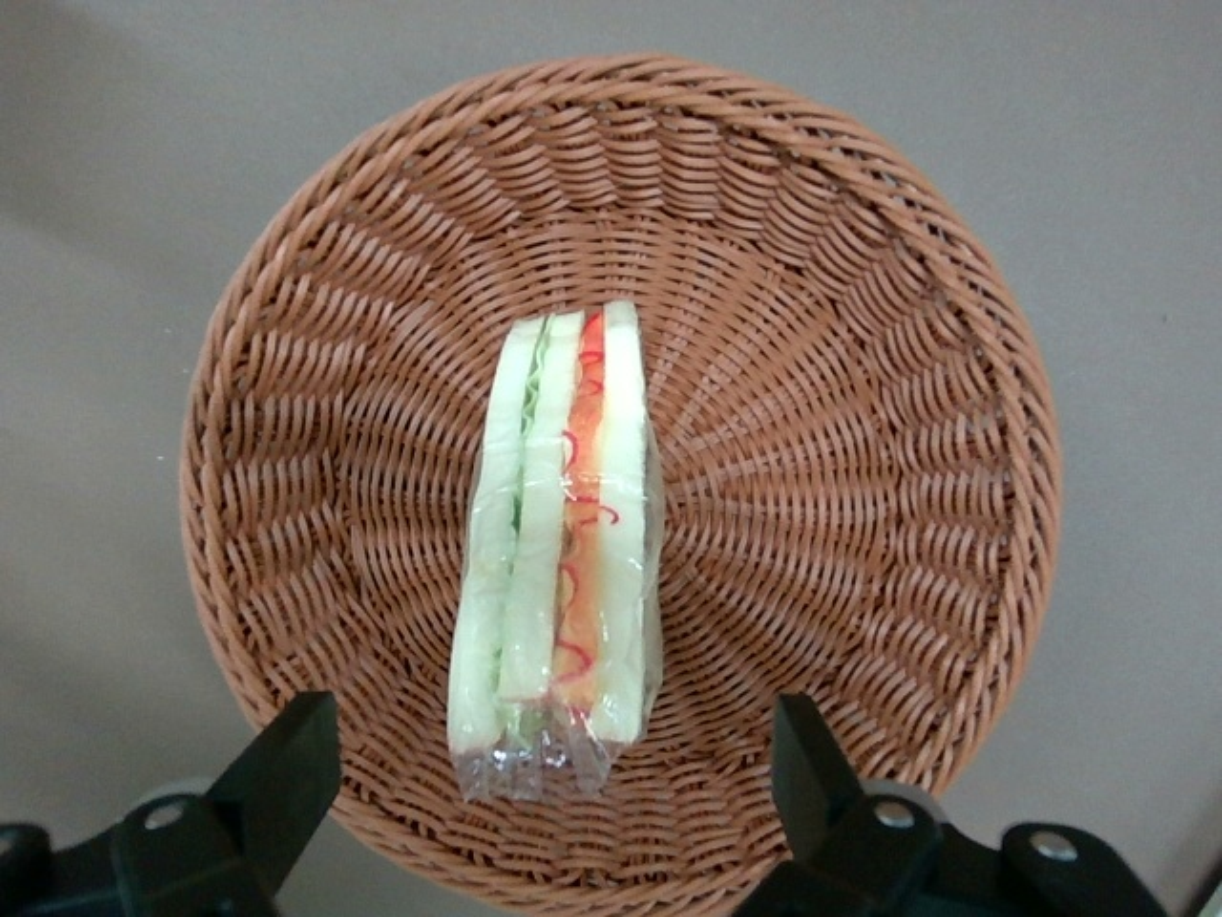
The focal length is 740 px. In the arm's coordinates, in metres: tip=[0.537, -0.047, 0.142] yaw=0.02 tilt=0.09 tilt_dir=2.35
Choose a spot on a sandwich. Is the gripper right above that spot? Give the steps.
Sandwich: pixel (558, 545)
Spot straight below the gripper: (570, 677)
Gap right in the picture ~ -0.005 m
Gap up in the picture ~ 0.028 m
Picture right, in the arm's axes = (cos(yaw), sin(yaw)) = (cos(0.02), sin(0.02)) = (1.000, 0.020)
Picture up, in the arm's axes = (-sin(yaw), cos(yaw)) = (-0.020, 1.000)
Move = gap right * picture right + gap up * picture up = -0.005 * (1.000, 0.020) + 0.028 * (-0.020, 1.000) = (-0.006, 0.028) m
New position = tip + move = (0.537, -0.047) + (-0.006, 0.028) = (0.531, -0.019) m
Distance to move = sqrt((-0.006)**2 + 0.028**2) = 0.029 m
Lined up (within 0.02 m)? 0.029 >= 0.02, so no
